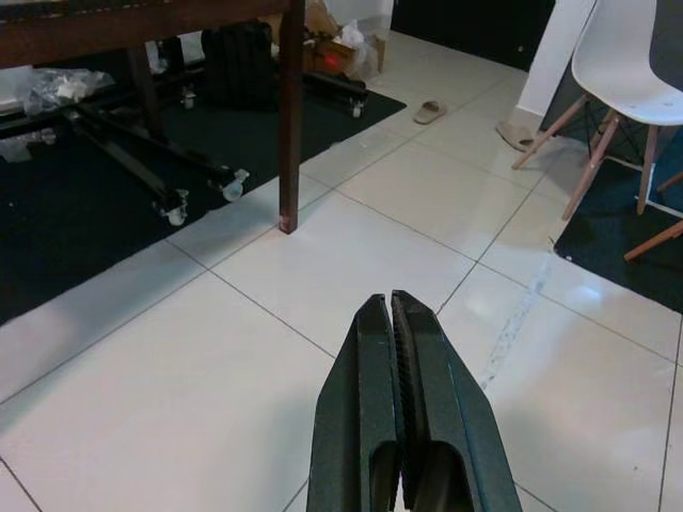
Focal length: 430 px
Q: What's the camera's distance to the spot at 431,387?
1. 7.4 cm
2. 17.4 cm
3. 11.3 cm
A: 1. 7.4 cm
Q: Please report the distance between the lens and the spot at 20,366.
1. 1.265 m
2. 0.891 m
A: 2. 0.891 m
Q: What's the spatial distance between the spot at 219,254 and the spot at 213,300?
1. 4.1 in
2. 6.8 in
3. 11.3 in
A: 2. 6.8 in
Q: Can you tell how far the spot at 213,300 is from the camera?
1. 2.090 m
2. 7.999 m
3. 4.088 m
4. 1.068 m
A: 4. 1.068 m
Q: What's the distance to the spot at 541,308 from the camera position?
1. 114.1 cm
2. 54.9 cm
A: 1. 114.1 cm
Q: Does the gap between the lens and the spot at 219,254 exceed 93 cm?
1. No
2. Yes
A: 2. Yes
